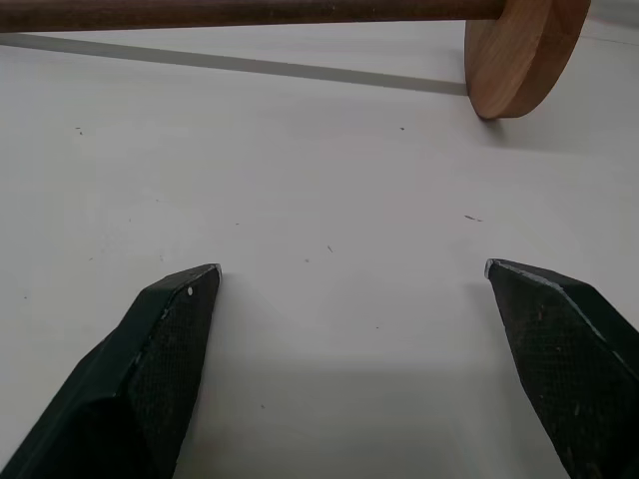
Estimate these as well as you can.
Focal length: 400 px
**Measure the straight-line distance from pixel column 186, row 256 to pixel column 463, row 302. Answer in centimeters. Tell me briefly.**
~8 centimeters

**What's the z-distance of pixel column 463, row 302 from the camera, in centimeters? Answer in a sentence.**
The camera is 11 centimeters from pixel column 463, row 302.

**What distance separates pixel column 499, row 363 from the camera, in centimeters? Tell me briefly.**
10 centimeters or so.

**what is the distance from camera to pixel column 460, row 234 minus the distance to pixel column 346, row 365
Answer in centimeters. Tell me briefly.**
by 3 centimeters

